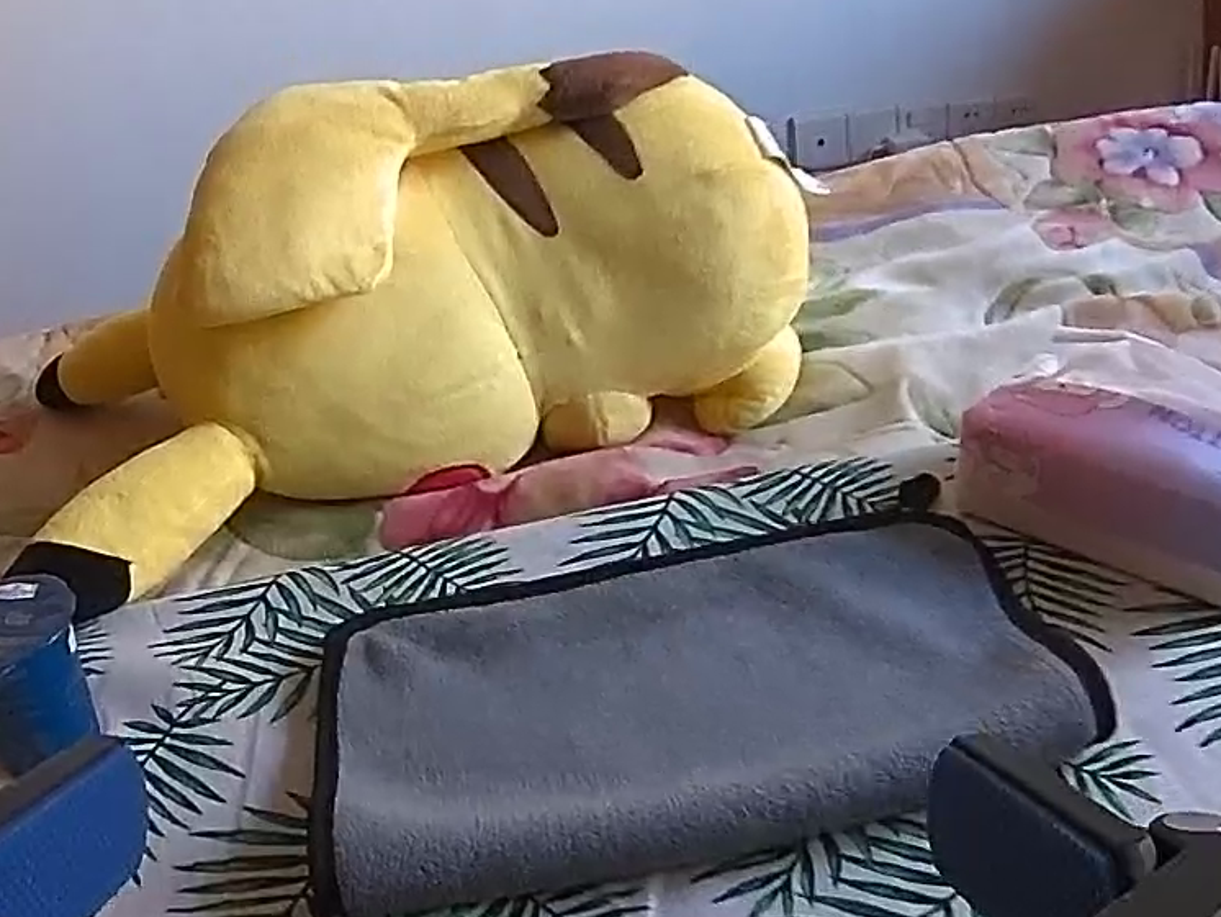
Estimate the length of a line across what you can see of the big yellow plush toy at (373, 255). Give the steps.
Physical size: about 22.3 cm
Endpoints: (325, 85), (435, 469)
Size in pixels = sqrt((435 - 325)^2 + (469 - 85)^2) = 399 px
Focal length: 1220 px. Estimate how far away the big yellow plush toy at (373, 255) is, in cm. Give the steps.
Depth = focal length * physical size / size in pixels = 1220 * 22.3 / 399 = 68.2 cm
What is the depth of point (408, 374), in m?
0.647
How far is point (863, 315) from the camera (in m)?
0.809
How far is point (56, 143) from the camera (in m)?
1.562
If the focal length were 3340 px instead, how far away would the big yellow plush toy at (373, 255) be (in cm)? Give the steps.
Depth = focal length * physical size / size in pixels = 3340 * 22.3 / 399 = 186.7 cm
